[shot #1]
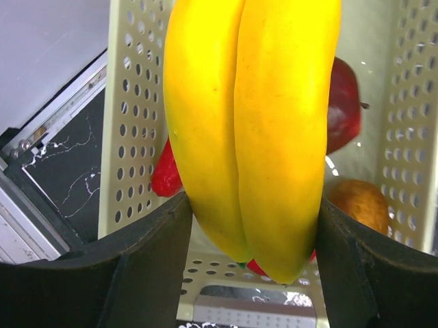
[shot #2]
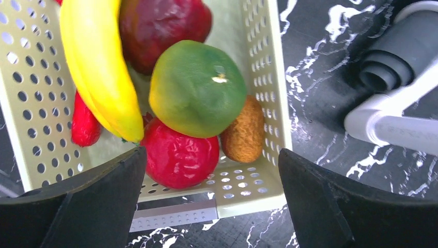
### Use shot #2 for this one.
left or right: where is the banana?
Left.

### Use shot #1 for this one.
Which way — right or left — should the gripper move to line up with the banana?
Right.

